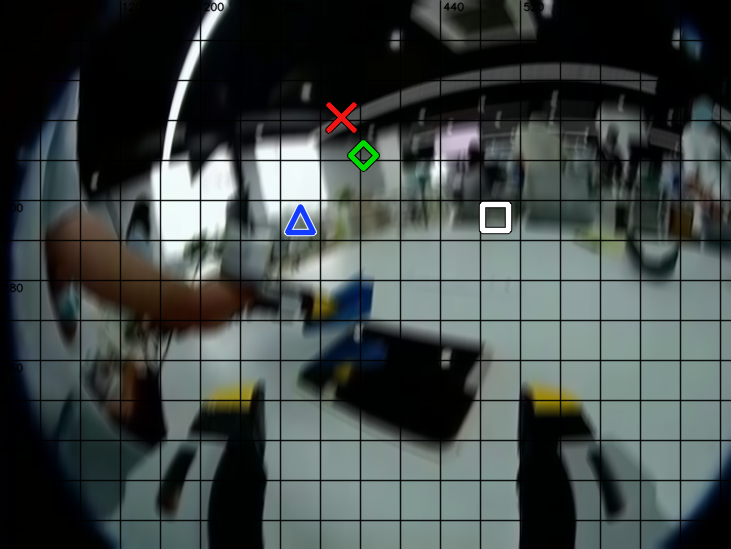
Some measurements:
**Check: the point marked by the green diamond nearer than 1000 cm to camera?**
yes

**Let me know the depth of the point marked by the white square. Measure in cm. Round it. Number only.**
227

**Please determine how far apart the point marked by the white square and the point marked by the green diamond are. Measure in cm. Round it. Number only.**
478

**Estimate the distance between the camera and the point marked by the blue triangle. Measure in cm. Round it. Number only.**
405

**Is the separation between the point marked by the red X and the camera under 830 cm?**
yes

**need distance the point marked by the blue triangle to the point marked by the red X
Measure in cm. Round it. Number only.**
238

